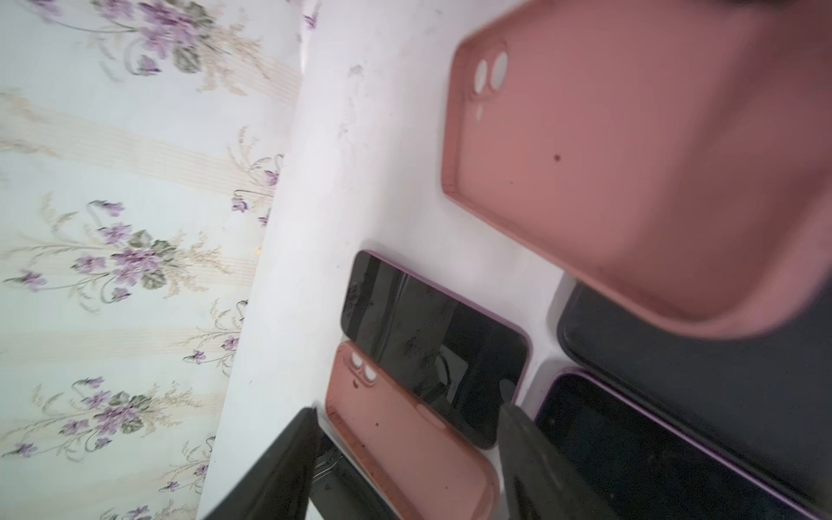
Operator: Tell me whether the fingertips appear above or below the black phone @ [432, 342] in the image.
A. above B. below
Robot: B
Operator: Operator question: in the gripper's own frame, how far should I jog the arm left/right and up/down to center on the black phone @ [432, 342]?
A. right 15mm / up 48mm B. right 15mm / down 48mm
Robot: B
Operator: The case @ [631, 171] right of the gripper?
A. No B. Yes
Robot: B
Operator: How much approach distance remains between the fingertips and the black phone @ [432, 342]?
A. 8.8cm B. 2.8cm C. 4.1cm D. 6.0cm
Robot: A
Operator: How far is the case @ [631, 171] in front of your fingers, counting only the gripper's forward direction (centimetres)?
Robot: 1.3cm.
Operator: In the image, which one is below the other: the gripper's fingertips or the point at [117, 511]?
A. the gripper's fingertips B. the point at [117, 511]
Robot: B
